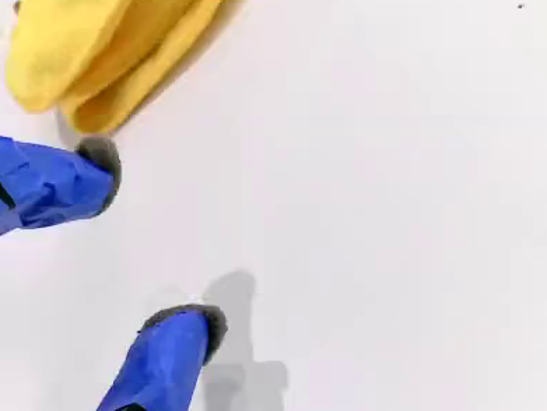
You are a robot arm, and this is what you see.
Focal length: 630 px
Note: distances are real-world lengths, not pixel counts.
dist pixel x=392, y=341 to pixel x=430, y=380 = 12 millimetres
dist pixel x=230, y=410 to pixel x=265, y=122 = 81 millimetres
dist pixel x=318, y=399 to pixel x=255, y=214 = 53 millimetres
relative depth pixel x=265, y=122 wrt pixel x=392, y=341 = 39 millimetres
